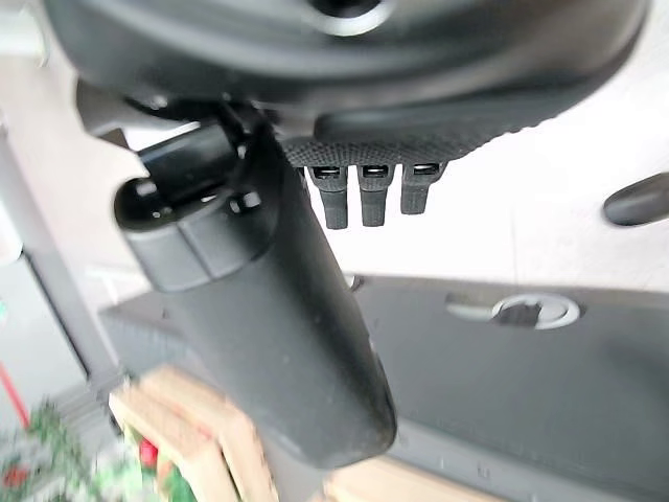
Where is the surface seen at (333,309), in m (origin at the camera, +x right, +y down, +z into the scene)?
(0.001, 0.010, 0.070)

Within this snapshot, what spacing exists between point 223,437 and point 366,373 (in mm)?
660

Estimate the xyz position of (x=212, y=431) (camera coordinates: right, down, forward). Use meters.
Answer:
(-0.239, 0.340, 0.640)

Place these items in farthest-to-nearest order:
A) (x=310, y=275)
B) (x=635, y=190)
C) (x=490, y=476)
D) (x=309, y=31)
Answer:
(x=635, y=190) → (x=490, y=476) → (x=310, y=275) → (x=309, y=31)

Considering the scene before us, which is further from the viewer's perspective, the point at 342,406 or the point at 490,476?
the point at 490,476

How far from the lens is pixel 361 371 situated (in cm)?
8.0

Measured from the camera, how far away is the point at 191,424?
2.201 ft

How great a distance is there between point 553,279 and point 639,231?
0.145 metres

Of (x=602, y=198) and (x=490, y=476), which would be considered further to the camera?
(x=602, y=198)

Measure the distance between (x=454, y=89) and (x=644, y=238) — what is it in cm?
65.6

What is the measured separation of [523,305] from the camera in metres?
0.581

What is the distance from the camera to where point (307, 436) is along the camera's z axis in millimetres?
79

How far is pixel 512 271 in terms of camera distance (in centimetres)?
62.4

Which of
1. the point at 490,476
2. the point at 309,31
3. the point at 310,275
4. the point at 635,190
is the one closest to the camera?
the point at 309,31

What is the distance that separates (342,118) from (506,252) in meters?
0.663

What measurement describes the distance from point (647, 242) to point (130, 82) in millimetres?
695

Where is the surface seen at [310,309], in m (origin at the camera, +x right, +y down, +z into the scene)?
(-0.004, 0.009, 0.065)

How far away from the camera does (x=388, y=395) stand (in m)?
0.095

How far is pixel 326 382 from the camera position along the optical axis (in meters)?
0.072

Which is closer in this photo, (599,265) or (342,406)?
(342,406)

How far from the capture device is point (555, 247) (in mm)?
567

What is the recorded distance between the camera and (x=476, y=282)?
67.3 cm

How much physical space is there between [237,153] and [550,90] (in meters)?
0.050
